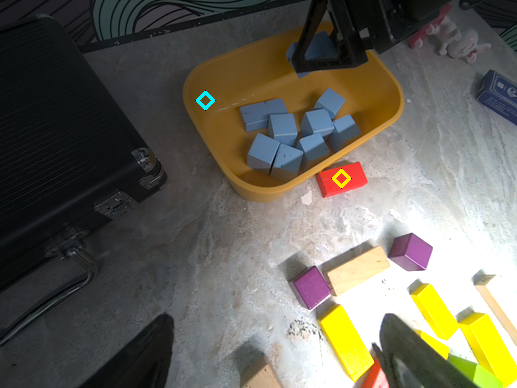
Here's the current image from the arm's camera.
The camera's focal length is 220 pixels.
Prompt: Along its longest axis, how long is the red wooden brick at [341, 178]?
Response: 63 millimeters.

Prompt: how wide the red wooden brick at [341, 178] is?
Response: 31 millimeters.

